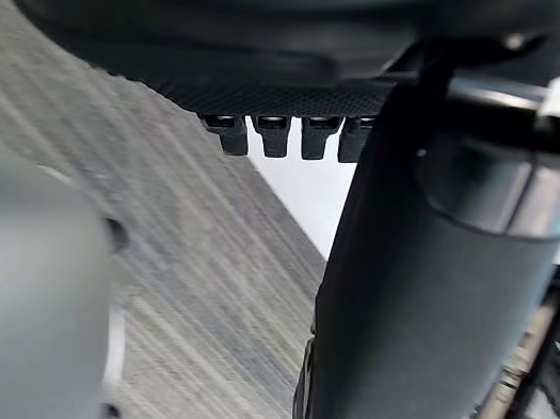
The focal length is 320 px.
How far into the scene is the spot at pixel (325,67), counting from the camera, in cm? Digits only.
4.7
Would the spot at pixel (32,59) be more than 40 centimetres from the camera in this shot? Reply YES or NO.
YES.
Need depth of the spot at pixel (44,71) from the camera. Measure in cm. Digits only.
51.3
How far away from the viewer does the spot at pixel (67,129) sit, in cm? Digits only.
52.5
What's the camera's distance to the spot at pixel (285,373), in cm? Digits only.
67.8
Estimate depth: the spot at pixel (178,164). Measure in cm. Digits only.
60.1
